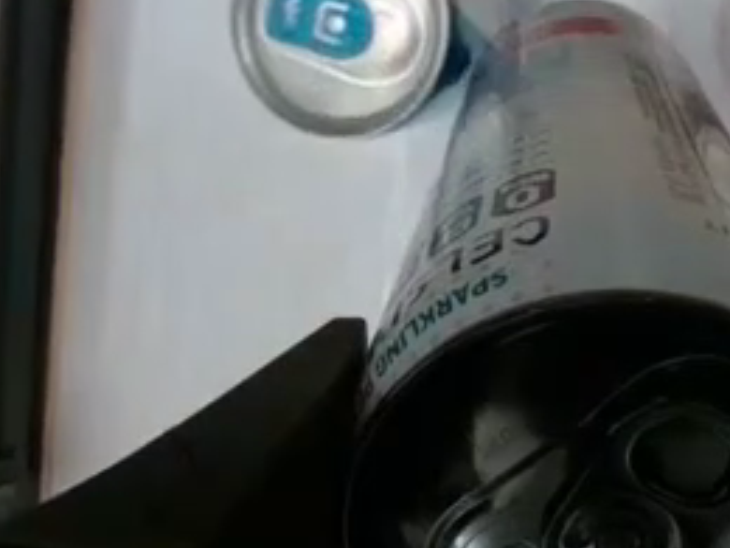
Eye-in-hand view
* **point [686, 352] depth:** 8 cm
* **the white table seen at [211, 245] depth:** 38 cm
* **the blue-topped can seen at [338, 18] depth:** 20 cm
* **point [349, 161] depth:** 35 cm
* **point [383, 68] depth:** 20 cm
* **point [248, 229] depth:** 37 cm
